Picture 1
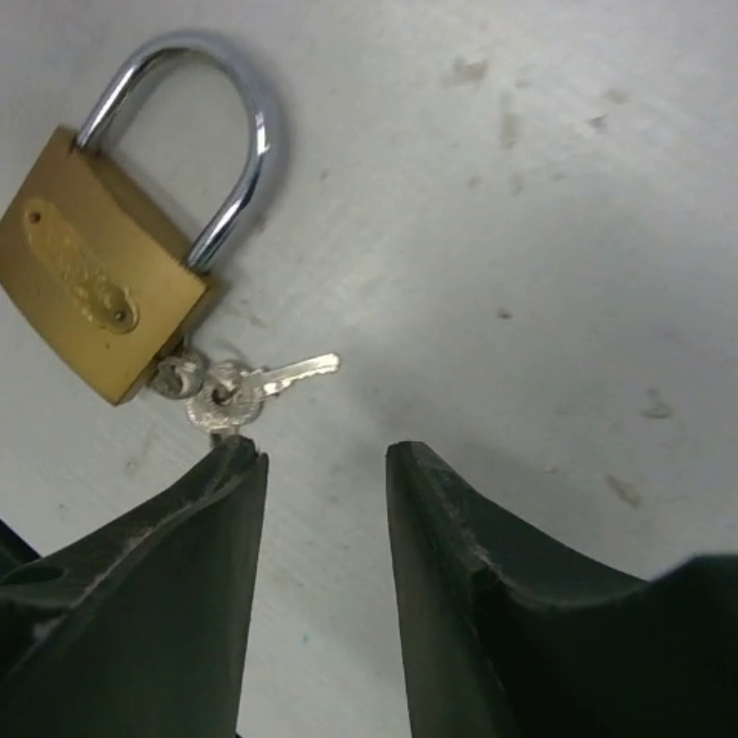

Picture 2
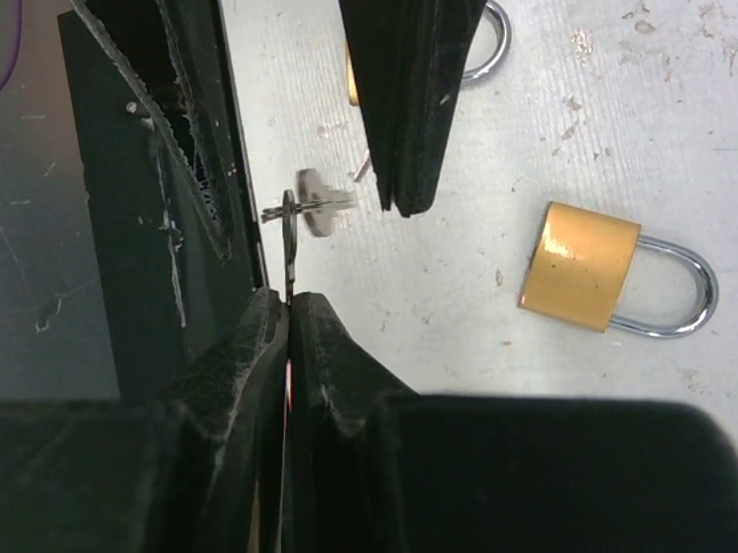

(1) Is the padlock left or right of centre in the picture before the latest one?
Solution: Left.
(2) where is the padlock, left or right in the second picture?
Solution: Right.
